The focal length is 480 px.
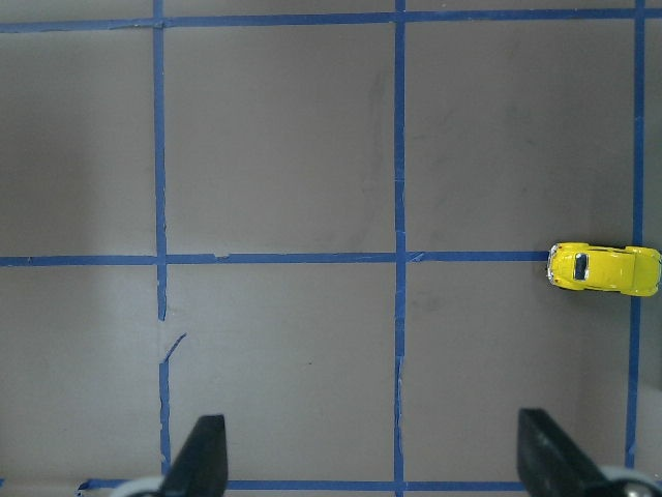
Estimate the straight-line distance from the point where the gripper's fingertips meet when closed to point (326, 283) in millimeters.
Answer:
335

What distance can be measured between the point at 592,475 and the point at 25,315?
0.552 metres

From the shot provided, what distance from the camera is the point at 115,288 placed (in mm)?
498

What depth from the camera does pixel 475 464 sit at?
1.635 ft

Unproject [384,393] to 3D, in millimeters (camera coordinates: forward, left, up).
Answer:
(497, -49, -155)

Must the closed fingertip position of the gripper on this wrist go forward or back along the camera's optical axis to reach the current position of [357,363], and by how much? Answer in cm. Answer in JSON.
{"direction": "forward", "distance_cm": 33.7}

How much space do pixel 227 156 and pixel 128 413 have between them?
0.290m

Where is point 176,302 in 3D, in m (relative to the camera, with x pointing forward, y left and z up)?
(0.498, 0.168, -0.060)

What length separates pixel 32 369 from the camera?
0.505 metres

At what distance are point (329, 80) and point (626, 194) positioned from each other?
321 millimetres

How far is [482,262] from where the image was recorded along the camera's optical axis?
48.8 centimetres

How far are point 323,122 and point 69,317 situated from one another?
0.334 metres

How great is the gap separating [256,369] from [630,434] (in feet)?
1.296

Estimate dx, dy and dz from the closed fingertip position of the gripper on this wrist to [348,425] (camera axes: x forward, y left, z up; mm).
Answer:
(340, 0, -128)

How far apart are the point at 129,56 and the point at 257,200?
7.66 inches

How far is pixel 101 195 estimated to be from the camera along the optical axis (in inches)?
19.42

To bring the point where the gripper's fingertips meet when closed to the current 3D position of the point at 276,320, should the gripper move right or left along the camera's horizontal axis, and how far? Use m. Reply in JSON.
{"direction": "left", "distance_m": 0.074}

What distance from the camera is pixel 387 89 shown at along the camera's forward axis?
481 mm

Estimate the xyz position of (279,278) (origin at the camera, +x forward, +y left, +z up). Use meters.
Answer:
(0.494, 0.059, -0.034)

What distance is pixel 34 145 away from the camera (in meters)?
0.492

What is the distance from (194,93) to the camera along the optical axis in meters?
0.485

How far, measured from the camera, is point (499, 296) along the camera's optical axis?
1.607ft
